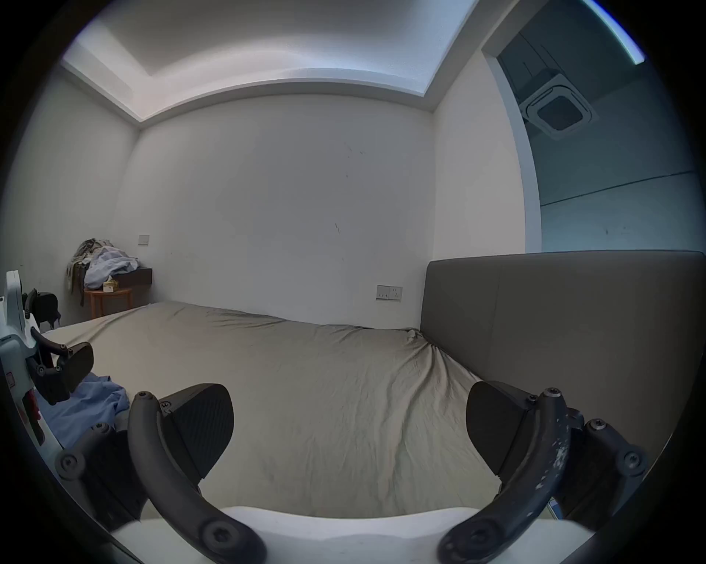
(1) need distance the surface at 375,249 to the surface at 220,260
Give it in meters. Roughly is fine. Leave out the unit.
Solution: 1.1
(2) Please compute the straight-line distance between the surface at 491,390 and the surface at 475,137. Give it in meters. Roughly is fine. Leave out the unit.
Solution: 1.3
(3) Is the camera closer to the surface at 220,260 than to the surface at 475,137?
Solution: No.
